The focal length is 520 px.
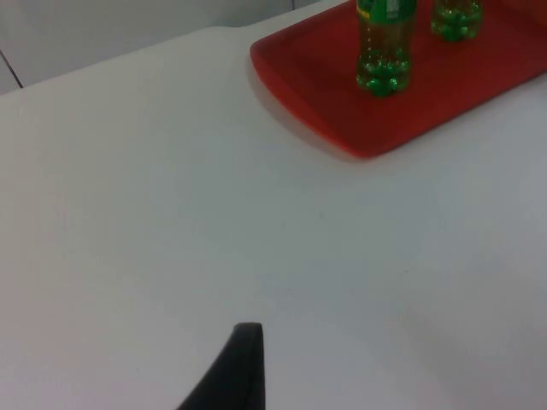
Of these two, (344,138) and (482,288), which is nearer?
(482,288)

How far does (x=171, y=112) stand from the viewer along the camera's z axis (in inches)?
25.00

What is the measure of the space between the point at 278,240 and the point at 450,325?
0.168 m

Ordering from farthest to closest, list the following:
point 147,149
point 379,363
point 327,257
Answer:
point 147,149 > point 327,257 > point 379,363

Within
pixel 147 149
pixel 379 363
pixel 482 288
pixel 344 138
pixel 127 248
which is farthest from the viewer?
pixel 147 149

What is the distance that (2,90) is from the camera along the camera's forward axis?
27.24 inches

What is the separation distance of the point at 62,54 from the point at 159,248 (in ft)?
1.140

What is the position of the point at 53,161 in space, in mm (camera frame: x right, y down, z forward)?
(-254, -61, 601)

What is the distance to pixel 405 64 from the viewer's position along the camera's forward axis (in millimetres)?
584

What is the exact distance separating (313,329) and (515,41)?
17.92 inches

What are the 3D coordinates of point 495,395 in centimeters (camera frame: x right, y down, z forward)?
(15.8, 13.2, 38.3)

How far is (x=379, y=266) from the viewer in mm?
464

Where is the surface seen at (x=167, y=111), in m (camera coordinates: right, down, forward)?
(-0.132, -0.125, 0.637)

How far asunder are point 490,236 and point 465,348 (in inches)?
4.50

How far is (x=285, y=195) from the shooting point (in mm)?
529

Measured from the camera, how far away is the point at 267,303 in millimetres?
452

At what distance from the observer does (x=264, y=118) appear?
23.98 inches

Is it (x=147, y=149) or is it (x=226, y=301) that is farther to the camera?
(x=147, y=149)

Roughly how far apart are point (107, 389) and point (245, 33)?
0.504m

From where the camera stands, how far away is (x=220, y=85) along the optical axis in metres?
0.658

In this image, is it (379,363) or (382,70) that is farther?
(382,70)

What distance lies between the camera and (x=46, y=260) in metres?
0.510

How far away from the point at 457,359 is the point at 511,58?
1.294 ft
